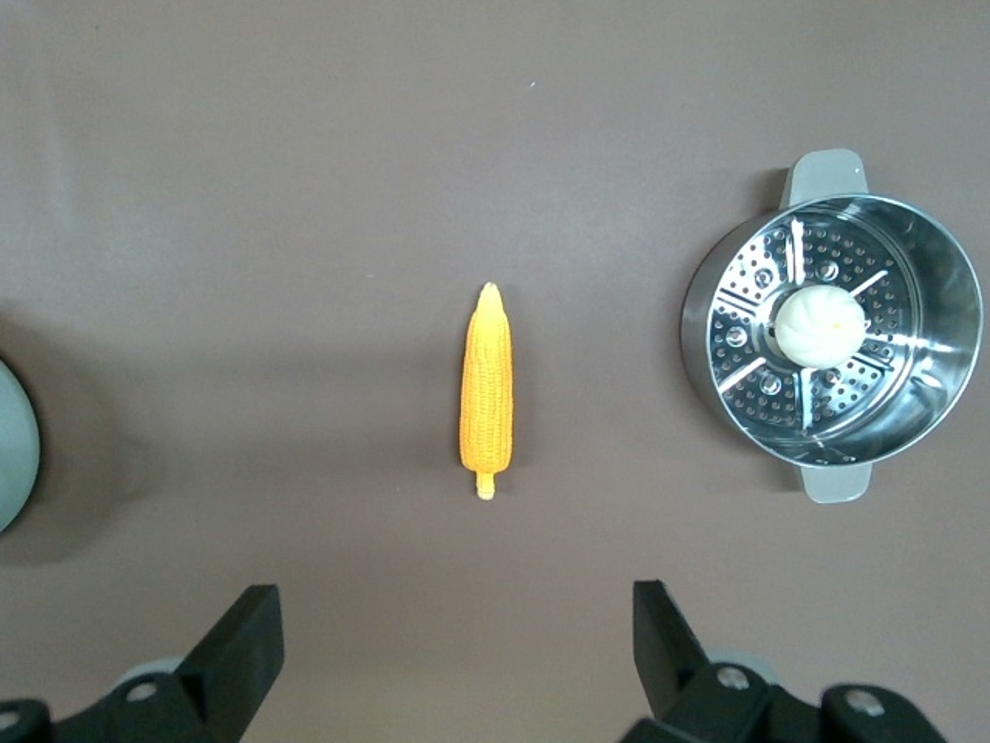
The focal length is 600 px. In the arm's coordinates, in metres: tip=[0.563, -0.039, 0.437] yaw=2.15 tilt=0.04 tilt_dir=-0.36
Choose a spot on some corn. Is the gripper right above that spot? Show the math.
Corn: pixel (486, 387)
Spot straight below the gripper: (496, 380)
Gap right in the picture ≈ -0.009 m
Gap up in the picture ≈ -0.006 m
Picture right, in the arm's axes = (cos(yaw), sin(yaw)) = (cos(2.15), sin(2.15)) = (-0.547, 0.837)
Picture up, in the arm's axes = (-sin(yaw), cos(yaw)) = (-0.837, -0.547)
Move = gap right · picture right + gap up · picture up = -0.009 · (-0.547, 0.837) + (-0.006) · (-0.837, -0.547) = (0.010, -0.004) m
Goal = tip + move = (0.563, -0.039) + (0.010, -0.004) = (0.573, -0.043) m
Distance to move = √(0.010² + (-0.004)²) = 0.011 m
Lined up (within 0.02 m)? 0.011 < 0.02, so yes
